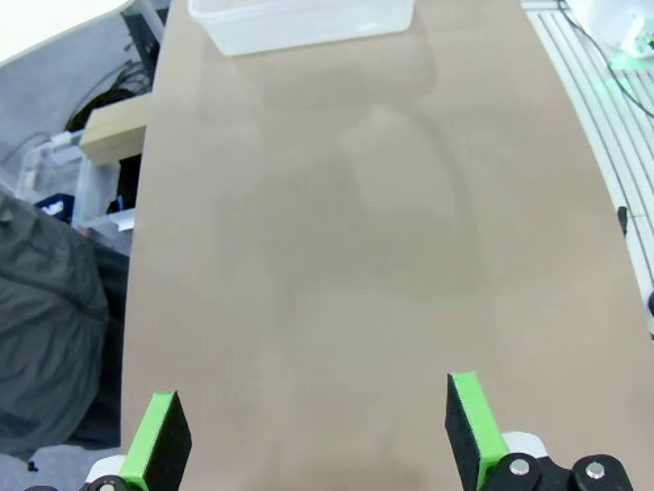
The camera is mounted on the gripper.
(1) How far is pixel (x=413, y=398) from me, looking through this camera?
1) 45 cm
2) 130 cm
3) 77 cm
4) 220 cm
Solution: 1)
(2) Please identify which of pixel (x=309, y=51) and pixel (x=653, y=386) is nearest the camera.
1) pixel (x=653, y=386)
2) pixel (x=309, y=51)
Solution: 1)
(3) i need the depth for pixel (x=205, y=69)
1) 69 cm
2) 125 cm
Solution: 1)
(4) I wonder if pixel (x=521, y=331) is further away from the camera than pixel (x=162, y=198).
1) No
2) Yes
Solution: 1)
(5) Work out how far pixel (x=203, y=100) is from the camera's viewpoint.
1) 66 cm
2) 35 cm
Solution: 1)
